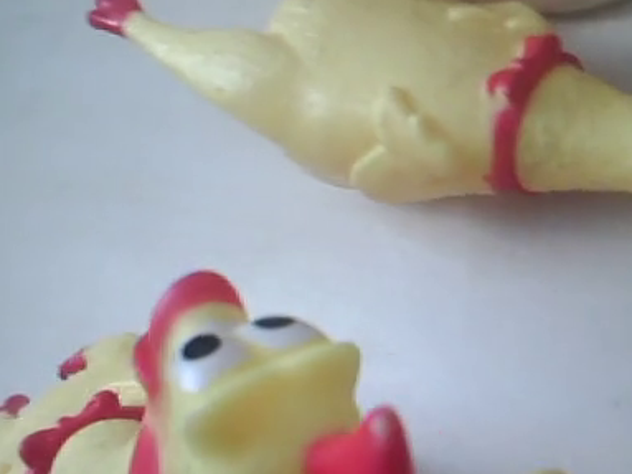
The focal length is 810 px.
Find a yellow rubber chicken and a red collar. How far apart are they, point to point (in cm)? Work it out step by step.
Yellow rubber chicken: at (406, 94), depth ≈ 26.2 cm
Red collar: at (517, 81), depth ≈ 24.7 cm
Difference in the image plane ≈ 3.1 cm
Depth difference = 26.2 - 24.7 = 1.5 cm
Distance = √(difference in the image plane² + depth difference²) = √(3.1² + 1.5²) = 3.4 cm
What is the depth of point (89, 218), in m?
0.50
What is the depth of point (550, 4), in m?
0.30
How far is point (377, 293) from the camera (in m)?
0.33
